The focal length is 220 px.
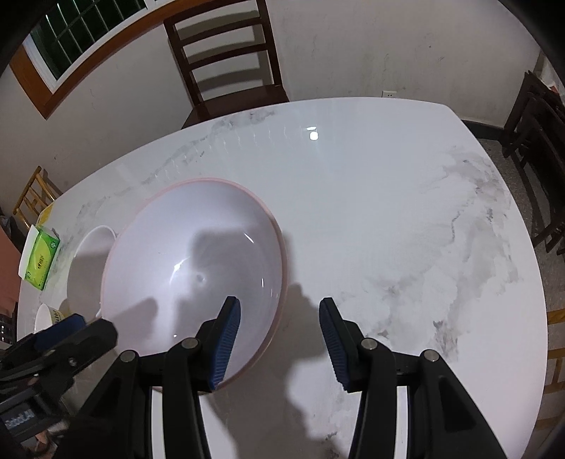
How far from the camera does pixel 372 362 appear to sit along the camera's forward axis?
6.4 centimetres

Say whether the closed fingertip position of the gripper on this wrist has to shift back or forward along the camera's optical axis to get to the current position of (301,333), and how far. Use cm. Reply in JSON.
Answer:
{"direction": "forward", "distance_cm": 4.4}

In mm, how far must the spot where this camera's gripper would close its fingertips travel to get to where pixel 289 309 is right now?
58

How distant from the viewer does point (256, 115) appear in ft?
1.02

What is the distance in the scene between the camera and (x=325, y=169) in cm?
24.0

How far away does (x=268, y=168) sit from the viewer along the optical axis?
25.5 cm

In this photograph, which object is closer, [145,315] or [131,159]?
[145,315]

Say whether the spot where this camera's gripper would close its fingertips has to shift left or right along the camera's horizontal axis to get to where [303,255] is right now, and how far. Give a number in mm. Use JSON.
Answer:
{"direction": "right", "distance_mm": 22}

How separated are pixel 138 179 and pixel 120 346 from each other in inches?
11.60

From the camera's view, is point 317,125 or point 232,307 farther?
point 317,125

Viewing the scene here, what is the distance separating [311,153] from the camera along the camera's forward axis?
0.25 metres

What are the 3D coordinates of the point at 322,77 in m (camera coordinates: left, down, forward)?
(-0.187, -0.722, 0.722)

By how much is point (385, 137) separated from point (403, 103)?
132mm

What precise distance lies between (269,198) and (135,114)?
98.4cm

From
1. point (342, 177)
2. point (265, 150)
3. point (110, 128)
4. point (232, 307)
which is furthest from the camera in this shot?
point (110, 128)

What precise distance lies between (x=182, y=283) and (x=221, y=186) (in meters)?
0.10

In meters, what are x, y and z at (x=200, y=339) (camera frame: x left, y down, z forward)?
(0.032, 0.039, 0.080)

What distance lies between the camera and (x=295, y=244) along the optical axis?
207mm

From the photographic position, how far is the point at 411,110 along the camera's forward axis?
27.1cm

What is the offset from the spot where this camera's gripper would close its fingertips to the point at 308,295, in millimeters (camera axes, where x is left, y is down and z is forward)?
(-25, 8, 56)

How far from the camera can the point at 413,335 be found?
0.500ft

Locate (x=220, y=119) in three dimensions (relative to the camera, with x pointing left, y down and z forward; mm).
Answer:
(103, -219, 327)

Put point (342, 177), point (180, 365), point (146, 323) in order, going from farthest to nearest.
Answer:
point (342, 177), point (146, 323), point (180, 365)

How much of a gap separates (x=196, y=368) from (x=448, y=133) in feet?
1.39

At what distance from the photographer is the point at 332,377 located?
152 mm

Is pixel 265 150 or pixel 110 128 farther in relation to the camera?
pixel 110 128
